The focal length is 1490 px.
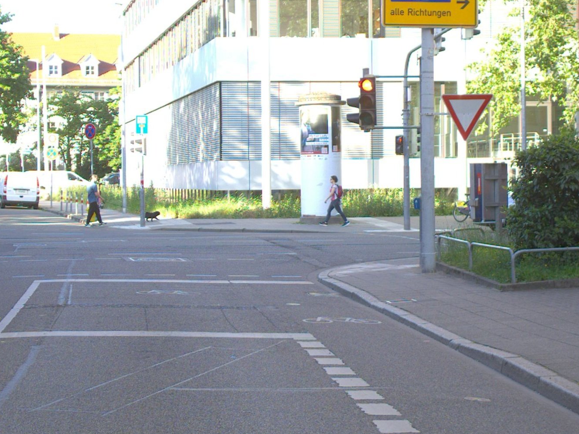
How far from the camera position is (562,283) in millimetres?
19723

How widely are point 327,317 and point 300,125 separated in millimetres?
41593

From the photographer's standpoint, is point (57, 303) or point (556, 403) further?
point (57, 303)

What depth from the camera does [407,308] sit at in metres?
18.5

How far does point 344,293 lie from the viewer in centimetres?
2194

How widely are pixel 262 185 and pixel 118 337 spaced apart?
44.1 m

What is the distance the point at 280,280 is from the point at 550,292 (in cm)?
559

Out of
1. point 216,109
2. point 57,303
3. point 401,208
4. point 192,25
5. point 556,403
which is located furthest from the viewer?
point 192,25

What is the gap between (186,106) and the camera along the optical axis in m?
74.4

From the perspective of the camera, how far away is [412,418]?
9.98 meters

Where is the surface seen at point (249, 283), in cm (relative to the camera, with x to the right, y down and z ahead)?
(-62, 103, 2315)

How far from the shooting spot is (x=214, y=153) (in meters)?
64.6

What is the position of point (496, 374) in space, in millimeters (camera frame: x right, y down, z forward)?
(1716, 1301, 12451)

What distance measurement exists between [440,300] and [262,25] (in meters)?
40.5

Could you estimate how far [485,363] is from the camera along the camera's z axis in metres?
13.5

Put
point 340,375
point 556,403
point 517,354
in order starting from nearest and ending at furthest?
point 556,403
point 340,375
point 517,354

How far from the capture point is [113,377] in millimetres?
11662

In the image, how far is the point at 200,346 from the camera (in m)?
14.1

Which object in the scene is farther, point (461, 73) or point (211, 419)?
point (461, 73)

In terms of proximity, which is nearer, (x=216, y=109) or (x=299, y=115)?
(x=299, y=115)

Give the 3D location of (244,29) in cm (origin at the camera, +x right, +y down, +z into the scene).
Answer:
(-189, -787, 6318)

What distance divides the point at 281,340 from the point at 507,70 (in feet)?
117

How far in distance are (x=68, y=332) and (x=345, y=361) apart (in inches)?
130
